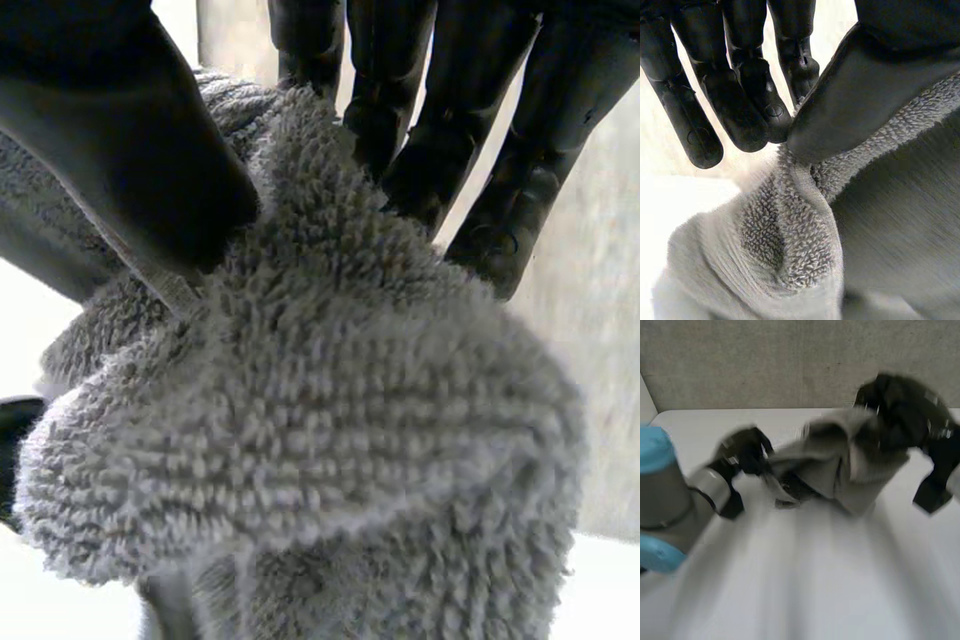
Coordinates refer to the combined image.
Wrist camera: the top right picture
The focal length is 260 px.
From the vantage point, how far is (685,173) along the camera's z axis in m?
0.602

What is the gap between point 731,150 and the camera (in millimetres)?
645

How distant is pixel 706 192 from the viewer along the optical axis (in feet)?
1.840

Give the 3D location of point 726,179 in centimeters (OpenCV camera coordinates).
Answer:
(-18.6, 5.0, 65.5)

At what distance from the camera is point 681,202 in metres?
0.478

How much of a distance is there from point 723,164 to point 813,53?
0.377m

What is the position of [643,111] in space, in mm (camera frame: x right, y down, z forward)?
(-334, -104, 533)

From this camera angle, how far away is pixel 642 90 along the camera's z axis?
0.525 m

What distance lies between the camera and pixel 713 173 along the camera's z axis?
0.635 m

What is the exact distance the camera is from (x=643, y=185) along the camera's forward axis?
52.0 centimetres

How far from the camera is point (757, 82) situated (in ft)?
0.435

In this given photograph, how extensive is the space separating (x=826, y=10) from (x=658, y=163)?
0.569 m

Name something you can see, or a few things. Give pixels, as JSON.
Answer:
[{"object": "towel", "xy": [789, 233]}]
